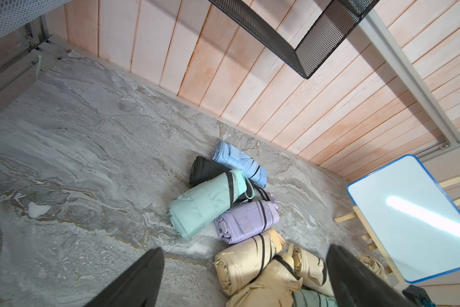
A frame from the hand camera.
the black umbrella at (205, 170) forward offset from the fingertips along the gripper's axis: 24.2 centimeters
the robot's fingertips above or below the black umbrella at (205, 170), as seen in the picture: below
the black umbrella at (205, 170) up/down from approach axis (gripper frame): down: 10.1 centimeters
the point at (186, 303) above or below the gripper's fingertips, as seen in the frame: below
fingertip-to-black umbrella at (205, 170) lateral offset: left: 8.2 centimeters
